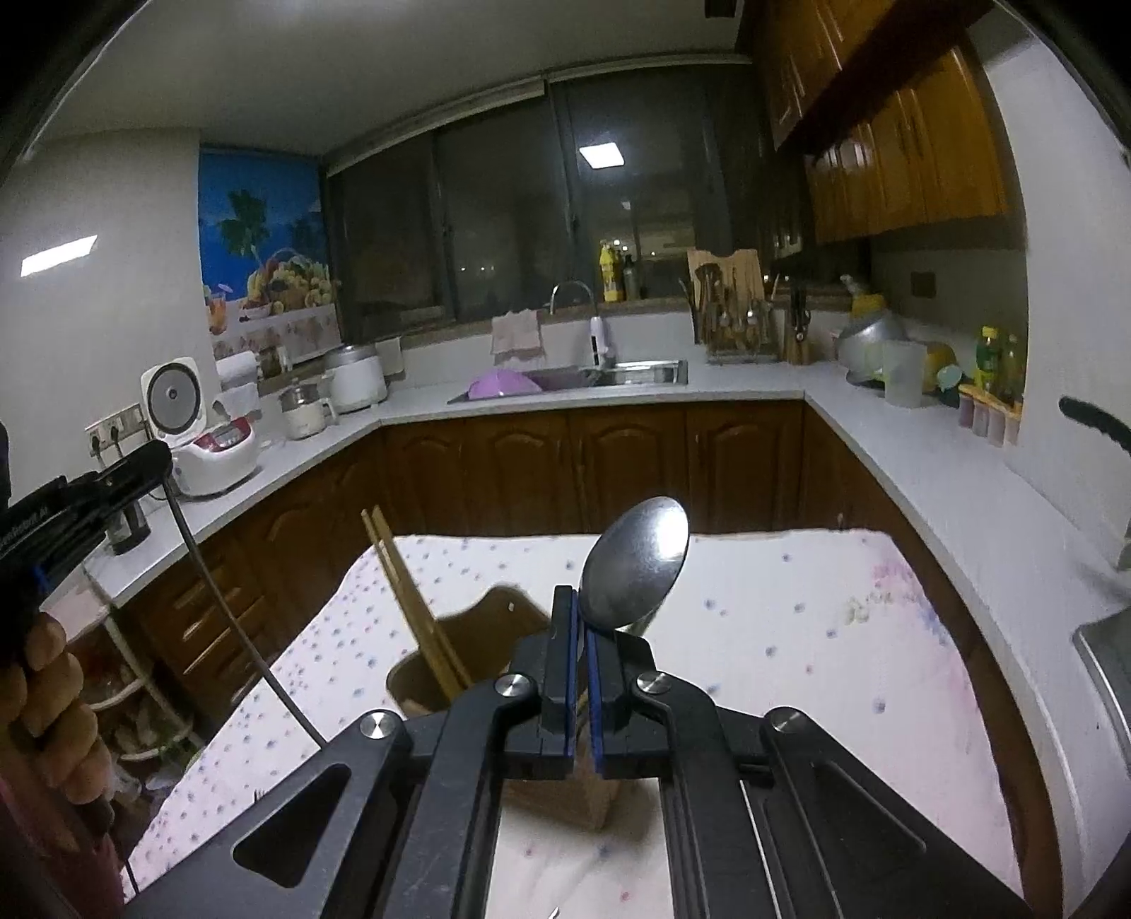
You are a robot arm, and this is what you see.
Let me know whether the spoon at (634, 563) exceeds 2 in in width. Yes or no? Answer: No.
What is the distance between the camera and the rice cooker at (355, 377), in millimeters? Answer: Approximately 1590 mm.
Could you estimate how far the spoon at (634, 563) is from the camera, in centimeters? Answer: I'd say 10.2 cm.
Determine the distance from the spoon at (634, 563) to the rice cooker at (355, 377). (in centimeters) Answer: The distance is about 180.6 cm.
